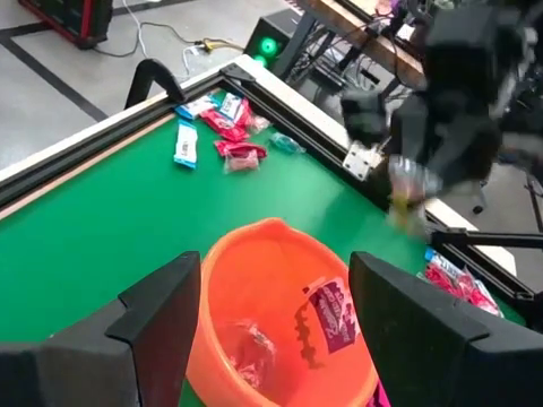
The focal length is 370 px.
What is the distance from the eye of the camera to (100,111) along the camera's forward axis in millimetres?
1734

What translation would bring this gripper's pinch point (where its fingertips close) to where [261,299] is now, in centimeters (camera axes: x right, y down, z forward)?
(-1.3, 8.0, 27.4)

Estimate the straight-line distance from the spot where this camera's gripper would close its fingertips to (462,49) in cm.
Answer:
23.7

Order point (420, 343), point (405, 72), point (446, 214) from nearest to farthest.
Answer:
point (420, 343) → point (446, 214) → point (405, 72)

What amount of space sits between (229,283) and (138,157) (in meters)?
0.25

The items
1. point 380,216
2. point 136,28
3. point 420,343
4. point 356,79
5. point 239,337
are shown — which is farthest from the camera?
point 356,79

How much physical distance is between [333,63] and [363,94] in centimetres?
268.2

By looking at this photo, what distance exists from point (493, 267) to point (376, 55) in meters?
1.11

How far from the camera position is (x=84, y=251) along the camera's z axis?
378mm

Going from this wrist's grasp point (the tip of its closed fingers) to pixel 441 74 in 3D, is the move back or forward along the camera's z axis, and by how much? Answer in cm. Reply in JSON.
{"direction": "forward", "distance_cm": 18.0}

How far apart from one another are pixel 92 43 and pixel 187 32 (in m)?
0.87

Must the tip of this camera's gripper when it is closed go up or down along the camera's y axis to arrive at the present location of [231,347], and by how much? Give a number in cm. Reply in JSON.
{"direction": "down", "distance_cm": 12.8}

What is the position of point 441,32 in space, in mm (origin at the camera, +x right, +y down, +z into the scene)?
(121, -122, 268)

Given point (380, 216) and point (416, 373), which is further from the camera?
point (380, 216)

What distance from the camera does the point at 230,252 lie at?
12.43 inches

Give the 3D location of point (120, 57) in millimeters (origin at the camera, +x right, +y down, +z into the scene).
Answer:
(-885, -858, 2087)

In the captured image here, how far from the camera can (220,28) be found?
292.3 cm

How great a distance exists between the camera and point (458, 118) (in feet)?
0.93

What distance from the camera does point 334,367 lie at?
0.33m

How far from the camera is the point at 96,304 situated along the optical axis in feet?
1.15

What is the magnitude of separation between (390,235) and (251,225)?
0.41 meters

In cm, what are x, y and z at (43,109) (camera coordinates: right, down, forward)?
(-102.6, -42.6, 157.5)

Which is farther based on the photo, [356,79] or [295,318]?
[356,79]

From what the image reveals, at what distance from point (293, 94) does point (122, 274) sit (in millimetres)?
599

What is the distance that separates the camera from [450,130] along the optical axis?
0.924ft

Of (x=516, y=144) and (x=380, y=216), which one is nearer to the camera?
(x=516, y=144)

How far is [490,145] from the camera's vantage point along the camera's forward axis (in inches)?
10.75
